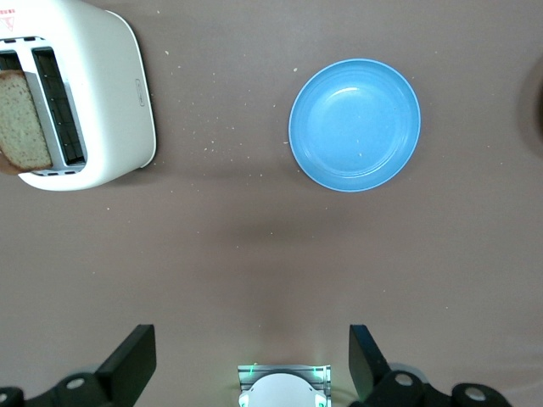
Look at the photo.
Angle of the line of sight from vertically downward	19°
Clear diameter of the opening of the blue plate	0.188 metres
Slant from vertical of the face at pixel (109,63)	0°
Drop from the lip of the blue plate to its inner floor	0.017 metres
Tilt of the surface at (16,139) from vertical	3°
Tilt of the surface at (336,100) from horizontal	2°
